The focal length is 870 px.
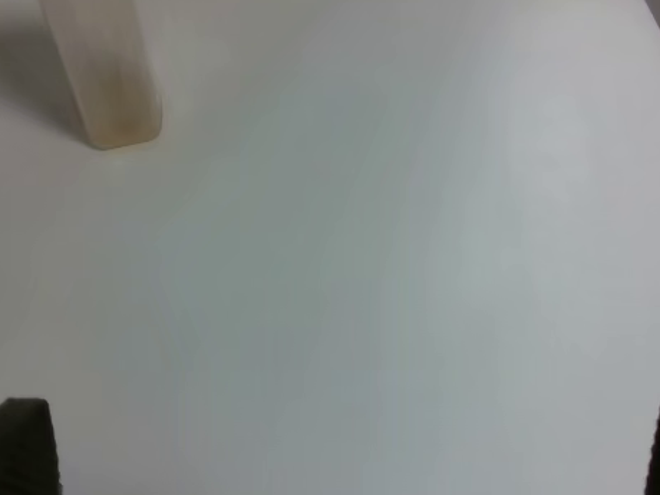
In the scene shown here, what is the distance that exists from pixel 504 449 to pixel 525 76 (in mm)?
221

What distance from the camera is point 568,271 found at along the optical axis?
0.39 metres

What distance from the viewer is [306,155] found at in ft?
1.41

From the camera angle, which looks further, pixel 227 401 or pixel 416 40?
pixel 416 40

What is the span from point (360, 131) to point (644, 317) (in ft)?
0.53

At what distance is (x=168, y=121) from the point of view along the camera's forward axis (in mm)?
436

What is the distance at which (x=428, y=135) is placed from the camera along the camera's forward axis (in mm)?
442

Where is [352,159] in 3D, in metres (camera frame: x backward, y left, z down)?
(-0.428, -0.011, -0.043)

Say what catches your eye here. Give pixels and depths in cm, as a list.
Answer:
- bottle (88, 25): 37.2 cm

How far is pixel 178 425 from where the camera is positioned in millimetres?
335

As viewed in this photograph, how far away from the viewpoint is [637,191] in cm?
42.3

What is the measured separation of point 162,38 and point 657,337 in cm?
29.3

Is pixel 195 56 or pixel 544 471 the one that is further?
pixel 195 56

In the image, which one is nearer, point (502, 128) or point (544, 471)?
point (544, 471)

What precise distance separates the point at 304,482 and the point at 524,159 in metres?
0.20

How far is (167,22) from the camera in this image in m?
0.48

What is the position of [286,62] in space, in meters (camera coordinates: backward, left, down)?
(-0.470, 0.023, -0.099)

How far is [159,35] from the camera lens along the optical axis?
18.78 inches
